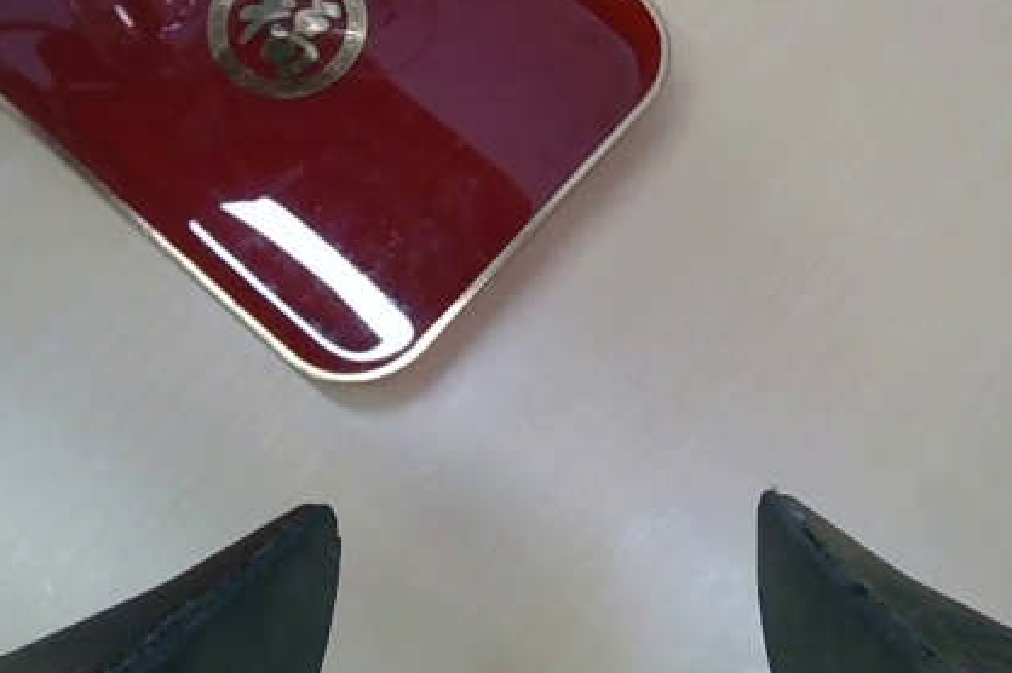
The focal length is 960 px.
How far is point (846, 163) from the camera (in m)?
0.330
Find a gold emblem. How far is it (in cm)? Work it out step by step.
Pixel: (291, 15)
Edge pixels: (209, 26), (366, 26)
Apparent span = 366 - 209 = 157 px
Physical span ~ 5.5 cm
Depth = focal length * physical span / apparent span = 960 * 5.5 / 157 = 33.6 cm
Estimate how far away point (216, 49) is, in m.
0.329
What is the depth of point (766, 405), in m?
0.316
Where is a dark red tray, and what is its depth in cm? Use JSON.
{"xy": [345, 211], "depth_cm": 32.0}
